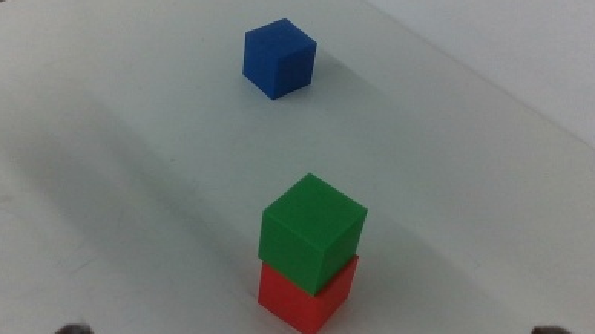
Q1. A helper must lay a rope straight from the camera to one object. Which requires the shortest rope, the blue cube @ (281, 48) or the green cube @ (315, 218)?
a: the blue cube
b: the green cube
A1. b

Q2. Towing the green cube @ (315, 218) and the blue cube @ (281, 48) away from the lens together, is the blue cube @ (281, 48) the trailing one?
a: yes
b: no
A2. b

